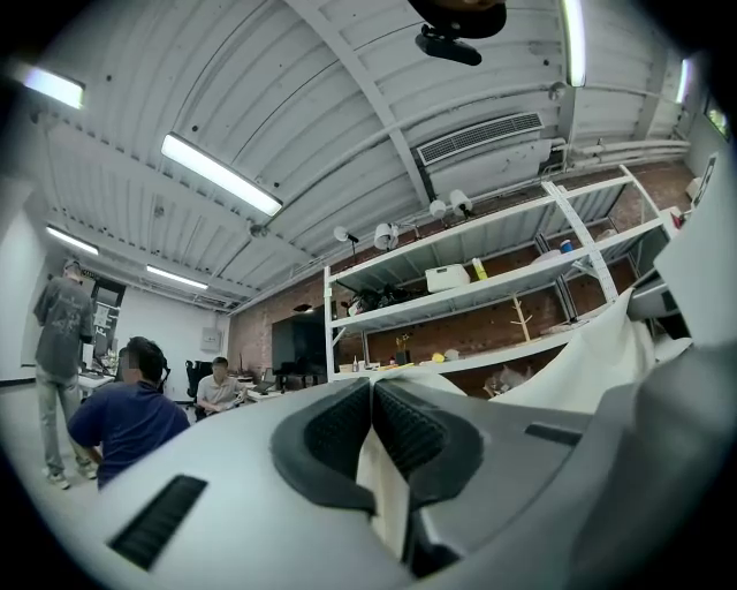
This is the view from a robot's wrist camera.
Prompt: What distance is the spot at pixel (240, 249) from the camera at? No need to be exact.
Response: 234 centimetres from the camera.

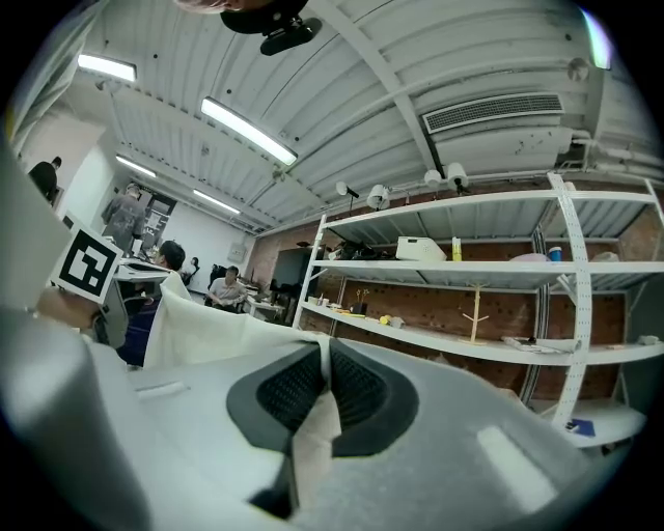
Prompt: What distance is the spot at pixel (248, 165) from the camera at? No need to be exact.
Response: 224 centimetres from the camera.

